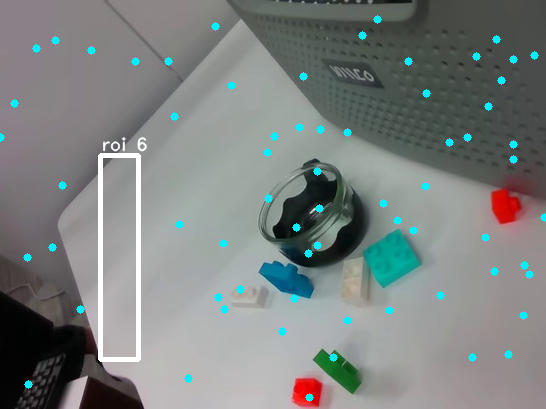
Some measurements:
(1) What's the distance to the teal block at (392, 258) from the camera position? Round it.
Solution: 36 cm
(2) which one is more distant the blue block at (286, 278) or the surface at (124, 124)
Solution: The surface at (124, 124)
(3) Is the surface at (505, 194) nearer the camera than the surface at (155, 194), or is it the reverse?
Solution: The surface at (505, 194)
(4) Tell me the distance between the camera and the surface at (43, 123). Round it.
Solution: 78 cm
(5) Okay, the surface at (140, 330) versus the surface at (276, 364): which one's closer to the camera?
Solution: The surface at (276, 364)
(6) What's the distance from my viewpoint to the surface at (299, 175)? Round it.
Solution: 43 cm
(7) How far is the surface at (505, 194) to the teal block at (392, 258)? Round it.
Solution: 8 cm
